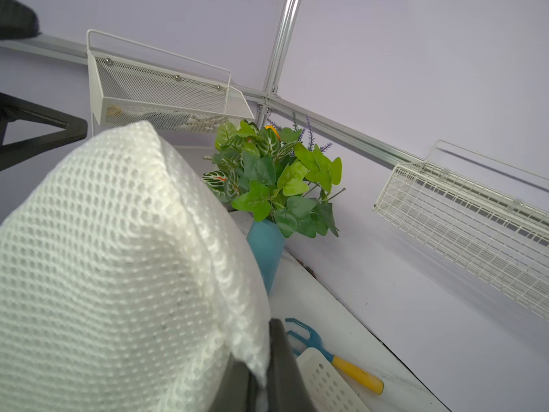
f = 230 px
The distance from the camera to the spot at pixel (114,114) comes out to 38.1 centimetres.
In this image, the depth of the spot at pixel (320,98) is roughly 62.4 centimetres.
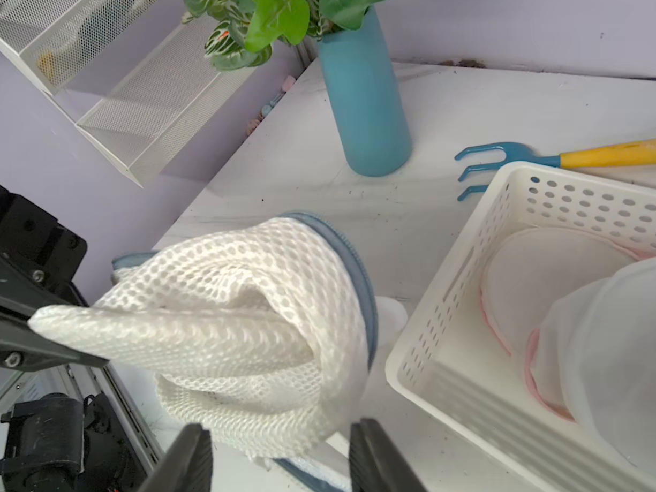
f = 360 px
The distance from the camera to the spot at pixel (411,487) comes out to 7.5 centimetres.
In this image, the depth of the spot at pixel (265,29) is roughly 28.2 centimetres.
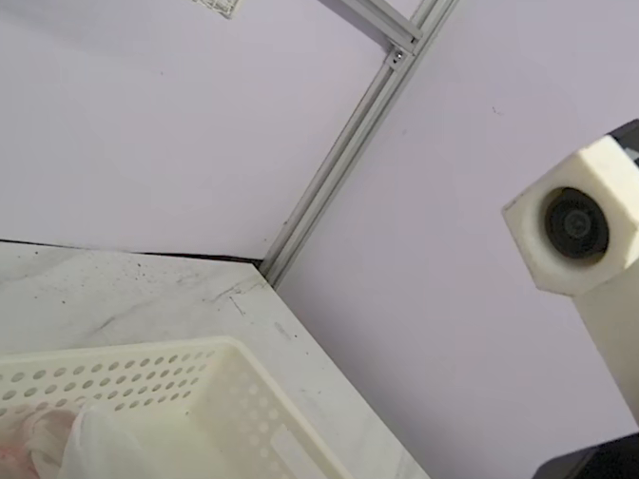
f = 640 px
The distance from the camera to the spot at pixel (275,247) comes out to 100.2 centimetres.
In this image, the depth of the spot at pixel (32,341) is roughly 59.3 centimetres.
